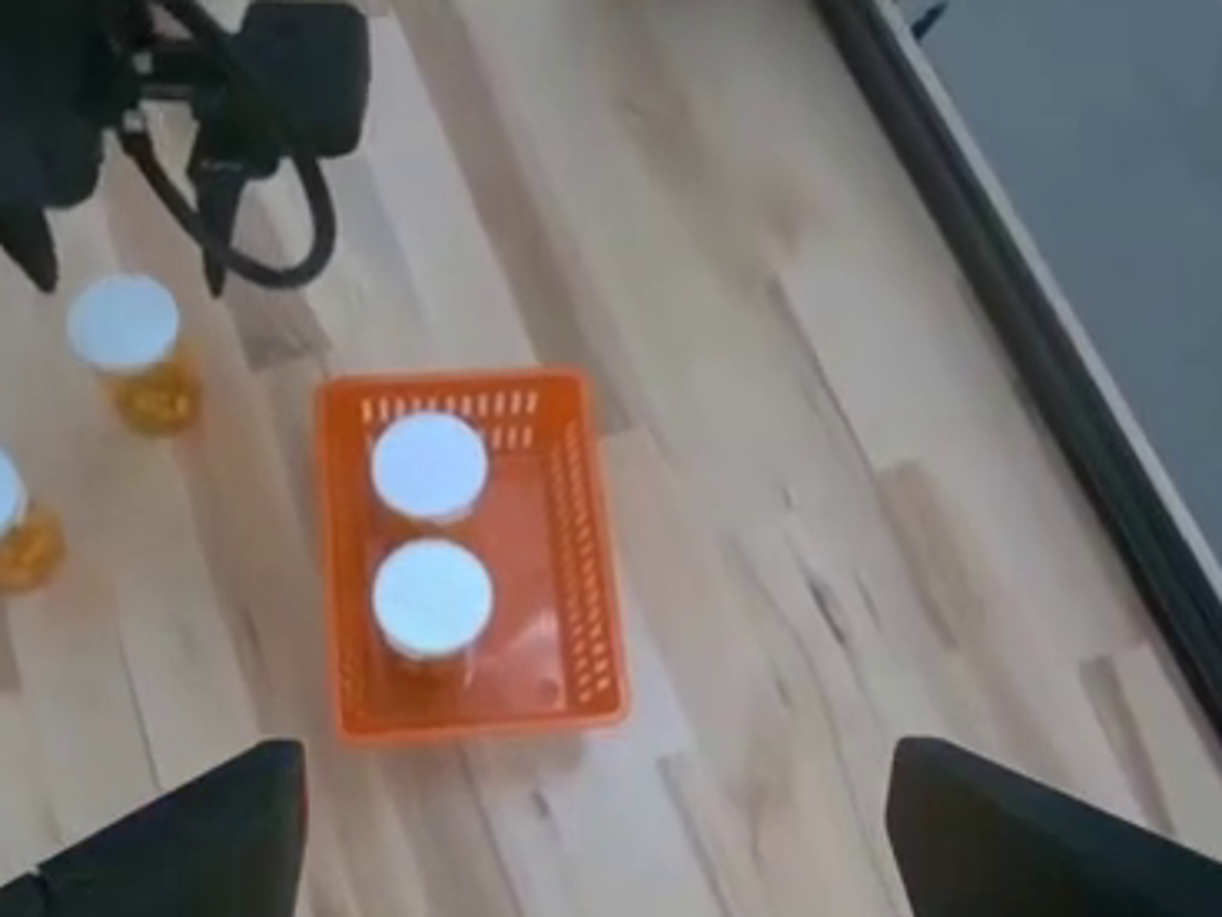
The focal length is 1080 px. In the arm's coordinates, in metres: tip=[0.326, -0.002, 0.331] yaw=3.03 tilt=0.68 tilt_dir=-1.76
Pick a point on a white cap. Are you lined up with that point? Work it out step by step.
White cap: pixel (433, 593)
Going straight down, the gripper lands at: (467, 903)
Offset right in the picture: about -0.017 m
Offset up in the picture: about 0.110 m
Picture right, in the arm's axes = (cos(yaw), sin(yaw)) = (cos(3.03), sin(3.03)) = (-0.994, 0.111)
Picture up, in the arm's axes = (-sin(yaw), cos(yaw)) = (-0.111, -0.994)
Move = offset right * picture right + offset up * picture up = -0.017 * (-0.994, 0.111) + 0.110 * (-0.111, -0.994) = (0.005, -0.111) m
Target = tip + move = (0.326, -0.002) + (0.005, -0.111) = (0.331, -0.113) m
Length of the move = sqrt(0.005^2 + (-0.111)^2) = 0.111 m
Lined up (within 0.02 m)? 0.111 >= 0.02, so no
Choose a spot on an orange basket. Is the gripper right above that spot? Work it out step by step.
Orange basket: pixel (542, 686)
Going straight down, the gripper lands at: (467, 903)
Offset right in the picture: about 0.031 m
Offset up in the picture: about 0.091 m
Picture right, in the arm's axes = (cos(yaw), sin(yaw)) = (cos(3.03), sin(3.03)) = (-0.994, 0.111)
Picture up, in the arm's axes = (-sin(yaw), cos(yaw)) = (-0.111, -0.994)
Move = offset right * picture right + offset up * picture up = 0.031 * (-0.994, 0.111) + 0.091 * (-0.111, -0.994) = (-0.041, -0.087) m
Target = tip + move = (0.326, -0.002) + (-0.041, -0.087) = (0.285, -0.089) m
Length of the move = sqrt((-0.041)^2 + (-0.087)^2) = 0.096 m
Lined up (within 0.02 m)? 0.096 >= 0.02, so no
